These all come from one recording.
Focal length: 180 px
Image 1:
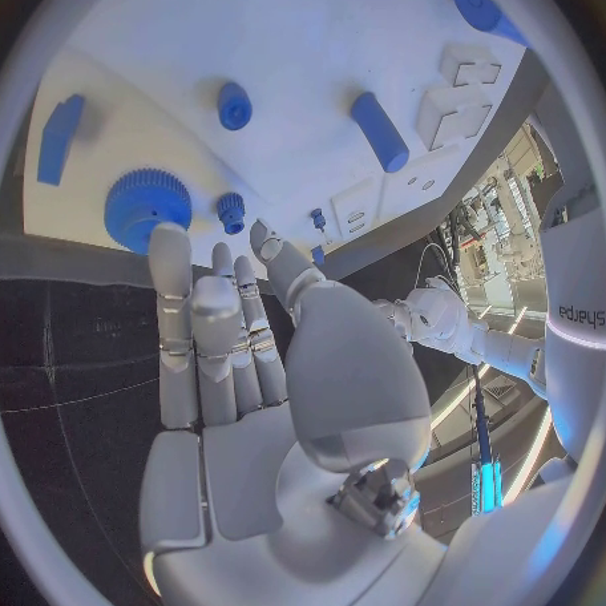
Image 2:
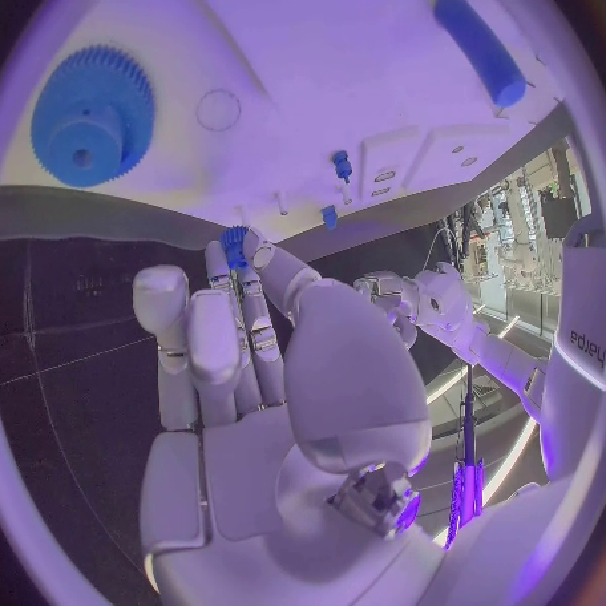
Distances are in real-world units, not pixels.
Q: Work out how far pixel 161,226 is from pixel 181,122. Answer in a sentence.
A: The distance from pixel 161,226 to pixel 181,122 is 11.7 cm.
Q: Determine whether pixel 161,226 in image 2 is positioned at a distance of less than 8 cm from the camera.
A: No.
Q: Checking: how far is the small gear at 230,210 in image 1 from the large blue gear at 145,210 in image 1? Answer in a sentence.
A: The direct distance between the small gear at 230,210 in image 1 and the large blue gear at 145,210 in image 1 works out to 6.2 cm.
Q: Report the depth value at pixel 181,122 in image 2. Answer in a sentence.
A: In camera coordinates, pixel 181,122 in image 2 has a depth of 6.1 cm.
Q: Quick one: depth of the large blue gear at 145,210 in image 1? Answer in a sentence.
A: In camera coordinates, the large blue gear at 145,210 in image 1 has a depth of 7.6 cm.
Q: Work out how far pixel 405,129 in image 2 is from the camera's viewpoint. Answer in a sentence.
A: Seen from the camera, pixel 405,129 in image 2 lies at a depth of 10.6 cm.
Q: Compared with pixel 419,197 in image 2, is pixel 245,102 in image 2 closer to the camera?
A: Yes.
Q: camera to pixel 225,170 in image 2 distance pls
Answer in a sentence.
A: The z-distance from the camera to pixel 225,170 in image 2 is 11.2 cm.
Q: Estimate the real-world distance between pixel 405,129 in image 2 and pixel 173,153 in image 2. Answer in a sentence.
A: The 3D distance between pixel 405,129 in image 2 and pixel 173,153 in image 2 comes to 17.1 cm.
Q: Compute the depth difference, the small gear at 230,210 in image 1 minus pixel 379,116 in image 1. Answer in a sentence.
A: Depth-wise, the small gear at 230,210 in image 1 exceeds pixel 379,116 in image 1 by 5.1 cm.
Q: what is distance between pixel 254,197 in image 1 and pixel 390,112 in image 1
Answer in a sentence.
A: Pixel 254,197 in image 1 and pixel 390,112 in image 1 are 12.1 cm apart.
